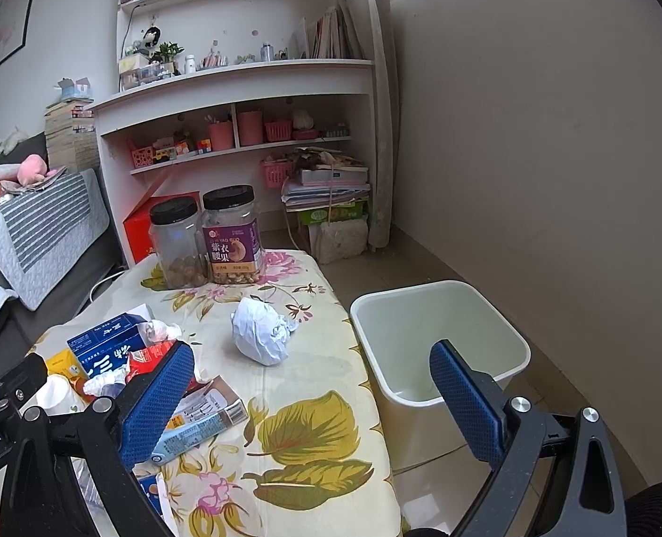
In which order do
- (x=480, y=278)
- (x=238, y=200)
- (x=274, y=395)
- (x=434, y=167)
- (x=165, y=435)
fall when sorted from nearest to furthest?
(x=165, y=435)
(x=274, y=395)
(x=238, y=200)
(x=480, y=278)
(x=434, y=167)

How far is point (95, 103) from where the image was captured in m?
0.58

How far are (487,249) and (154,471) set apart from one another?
81.9cm

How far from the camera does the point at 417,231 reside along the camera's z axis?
1035 mm

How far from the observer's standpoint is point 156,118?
28.65 inches

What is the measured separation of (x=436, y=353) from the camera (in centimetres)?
10.6

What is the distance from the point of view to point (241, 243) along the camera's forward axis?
1.564ft

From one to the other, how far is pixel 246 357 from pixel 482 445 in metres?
0.34

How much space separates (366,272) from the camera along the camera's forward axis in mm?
1041

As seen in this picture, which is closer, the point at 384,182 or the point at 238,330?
the point at 238,330

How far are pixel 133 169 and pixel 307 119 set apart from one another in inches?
30.23

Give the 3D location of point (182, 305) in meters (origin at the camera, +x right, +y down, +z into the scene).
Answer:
(-0.257, 0.067, 0.457)

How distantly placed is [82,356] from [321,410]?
31.3 cm

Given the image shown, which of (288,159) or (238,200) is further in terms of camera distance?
(288,159)

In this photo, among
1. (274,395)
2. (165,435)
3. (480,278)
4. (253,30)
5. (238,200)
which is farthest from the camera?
(253,30)

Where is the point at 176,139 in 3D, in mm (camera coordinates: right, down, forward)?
(-641, -540, 1002)

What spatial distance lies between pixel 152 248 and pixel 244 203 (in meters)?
0.73

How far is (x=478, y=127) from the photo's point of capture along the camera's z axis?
24.44 inches

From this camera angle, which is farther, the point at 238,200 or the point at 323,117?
the point at 323,117

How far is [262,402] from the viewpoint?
0.29m

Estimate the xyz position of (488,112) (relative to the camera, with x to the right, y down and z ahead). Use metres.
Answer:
(0.400, -0.386, 0.570)

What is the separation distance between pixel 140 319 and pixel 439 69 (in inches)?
38.12

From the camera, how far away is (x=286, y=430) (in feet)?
0.86
